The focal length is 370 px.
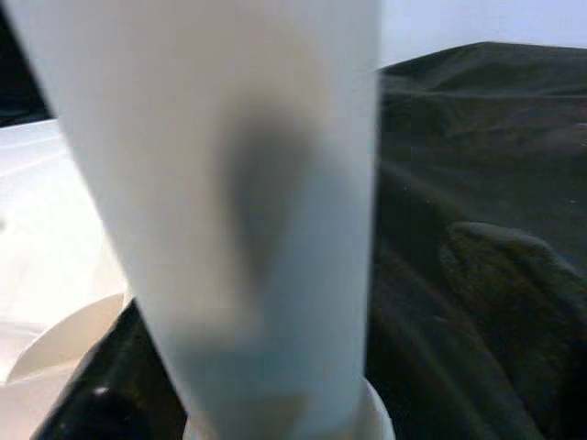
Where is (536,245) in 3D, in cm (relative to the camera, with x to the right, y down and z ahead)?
(4.9, 0.6, 7.5)

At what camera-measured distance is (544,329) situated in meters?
0.065

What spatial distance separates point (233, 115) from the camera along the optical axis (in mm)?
88

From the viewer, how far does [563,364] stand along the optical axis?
0.200 ft

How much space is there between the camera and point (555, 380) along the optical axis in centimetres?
6.3

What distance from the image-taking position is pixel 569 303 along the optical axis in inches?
2.39

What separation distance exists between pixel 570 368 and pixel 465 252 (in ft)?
0.122

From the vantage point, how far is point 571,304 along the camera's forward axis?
6.0cm

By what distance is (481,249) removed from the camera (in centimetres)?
8.6

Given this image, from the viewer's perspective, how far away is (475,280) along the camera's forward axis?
0.088 m

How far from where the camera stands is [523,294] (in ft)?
0.234

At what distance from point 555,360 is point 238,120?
0.078 metres

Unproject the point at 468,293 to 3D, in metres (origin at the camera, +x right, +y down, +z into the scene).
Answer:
(0.044, 0.020, 0.093)

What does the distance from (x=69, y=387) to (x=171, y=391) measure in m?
0.016

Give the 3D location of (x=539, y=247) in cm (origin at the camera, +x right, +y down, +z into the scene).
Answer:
(5.1, 0.6, 7.6)
